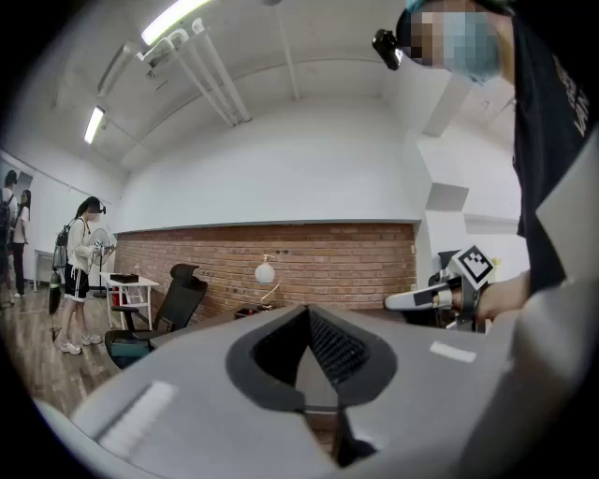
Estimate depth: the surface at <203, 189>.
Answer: 4.1 feet
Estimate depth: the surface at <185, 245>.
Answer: 4.3 feet
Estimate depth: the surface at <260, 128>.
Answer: 4.2 feet
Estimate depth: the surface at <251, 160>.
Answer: 4.0 feet
